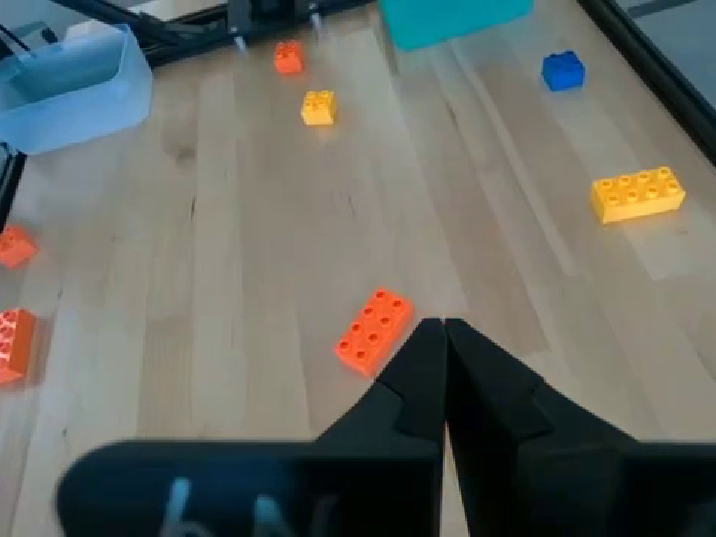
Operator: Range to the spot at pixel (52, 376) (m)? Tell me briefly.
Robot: The range from the camera to the spot at pixel (52, 376) is 0.445 meters.
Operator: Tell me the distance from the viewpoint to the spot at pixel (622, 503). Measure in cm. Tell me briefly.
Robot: The spot at pixel (622, 503) appears at a camera distance of 3.4 centimeters.
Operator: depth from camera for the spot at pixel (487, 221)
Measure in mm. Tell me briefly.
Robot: The distance from the camera to the spot at pixel (487, 221) is 428 millimeters.
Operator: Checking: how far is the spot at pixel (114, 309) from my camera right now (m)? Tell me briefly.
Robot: From where the picture was taken, the spot at pixel (114, 309) is about 0.470 meters away.
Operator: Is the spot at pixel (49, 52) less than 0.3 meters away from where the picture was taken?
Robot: No
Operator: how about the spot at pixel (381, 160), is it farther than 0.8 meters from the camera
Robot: No
